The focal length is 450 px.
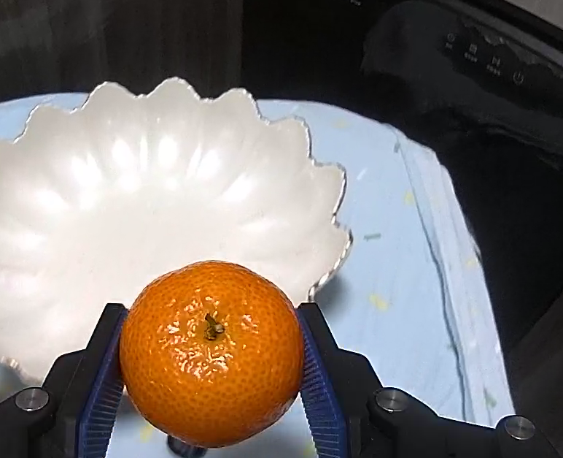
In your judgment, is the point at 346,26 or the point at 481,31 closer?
the point at 481,31

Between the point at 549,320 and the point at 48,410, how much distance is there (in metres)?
0.516

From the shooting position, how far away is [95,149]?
0.364 meters

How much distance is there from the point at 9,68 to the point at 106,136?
0.292m

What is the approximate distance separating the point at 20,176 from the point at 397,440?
35.1cm

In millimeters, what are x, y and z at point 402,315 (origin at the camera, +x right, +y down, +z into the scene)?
(86, 61, 307)

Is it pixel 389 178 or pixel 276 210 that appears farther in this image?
pixel 389 178

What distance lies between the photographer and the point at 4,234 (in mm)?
296

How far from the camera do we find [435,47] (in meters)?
0.431

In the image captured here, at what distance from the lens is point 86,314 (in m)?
0.278

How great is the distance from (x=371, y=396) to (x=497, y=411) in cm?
23.5

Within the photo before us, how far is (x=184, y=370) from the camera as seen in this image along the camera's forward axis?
88 millimetres

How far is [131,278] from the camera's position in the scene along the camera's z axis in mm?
304

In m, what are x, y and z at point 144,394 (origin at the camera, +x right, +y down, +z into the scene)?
(-0.029, 0.037, 0.090)

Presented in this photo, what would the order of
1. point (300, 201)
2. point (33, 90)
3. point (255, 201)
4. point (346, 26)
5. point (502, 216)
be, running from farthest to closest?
point (33, 90) > point (346, 26) > point (502, 216) > point (255, 201) > point (300, 201)

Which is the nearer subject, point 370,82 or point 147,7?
point 370,82

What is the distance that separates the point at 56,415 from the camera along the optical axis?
0.222 feet

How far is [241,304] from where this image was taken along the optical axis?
0.321 ft

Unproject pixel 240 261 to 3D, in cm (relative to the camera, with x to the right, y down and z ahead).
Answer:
(-2.9, 2.3, 32.4)

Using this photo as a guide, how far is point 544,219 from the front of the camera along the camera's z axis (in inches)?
16.10

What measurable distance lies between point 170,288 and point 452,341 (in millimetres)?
250

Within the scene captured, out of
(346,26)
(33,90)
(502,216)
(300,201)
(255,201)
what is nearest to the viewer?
(300,201)

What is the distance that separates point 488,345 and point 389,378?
0.082 meters
